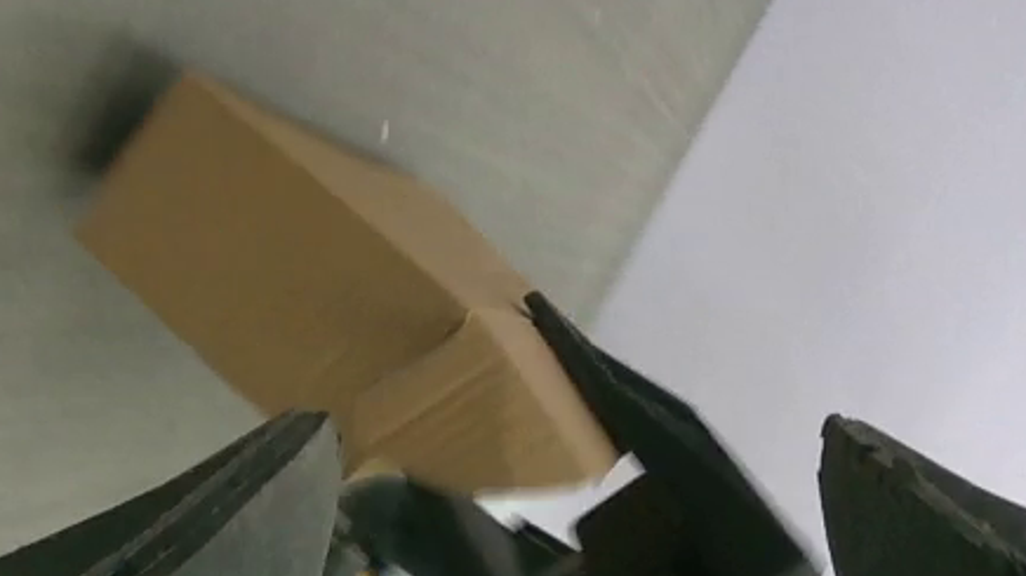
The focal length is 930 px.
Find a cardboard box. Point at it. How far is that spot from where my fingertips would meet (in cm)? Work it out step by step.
Where the fingertips would meet: pixel (576, 426), depth ≈ 14.9 cm
Cardboard box: pixel (321, 278), depth ≈ 21.6 cm
Forward = object depth - fingertip depth = 21.6 - 14.9 = 6.7 cm
Right of the fingertips ≈ -6.1 cm
Down from the fingertips ≈ -2.6 cm
Distance = sqrt(forward^2 + right^2 + down^2) = sqrt(6.7^2 + (-6.1)^2 + (-2.6)^2) = 9.4 cm
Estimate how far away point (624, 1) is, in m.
0.50
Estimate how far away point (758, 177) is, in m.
0.85
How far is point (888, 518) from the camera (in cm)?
10.7
